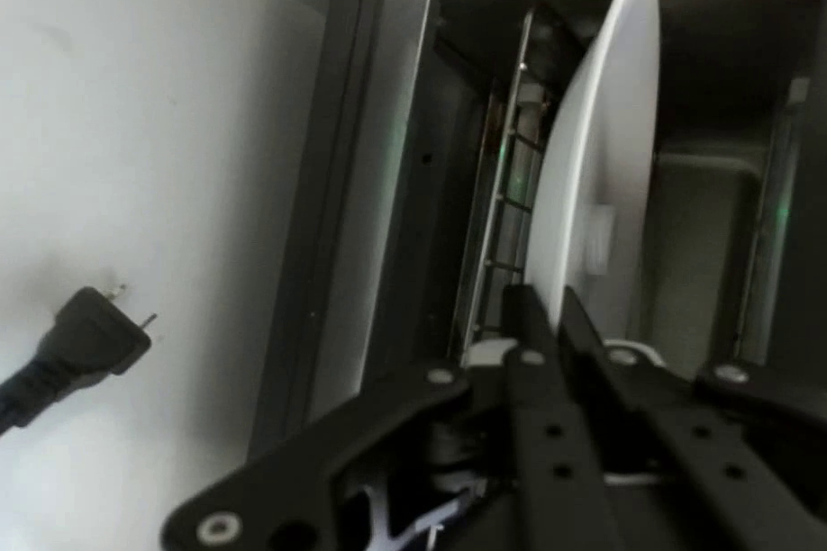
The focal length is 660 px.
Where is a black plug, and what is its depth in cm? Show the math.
Location: (94, 343)
Endpoints: (19, 425), (120, 311)
Span in the image = sqrt((120 - 19)^2 + (425 - 311)^2) = 152 px
Actual span: about 3.8 cm
Distance = focal length * actual span / span in the image = 660 * 3.8 / 152 = 16.5 cm
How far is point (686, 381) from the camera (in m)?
0.124
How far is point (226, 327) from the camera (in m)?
0.242
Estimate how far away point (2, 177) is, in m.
0.169
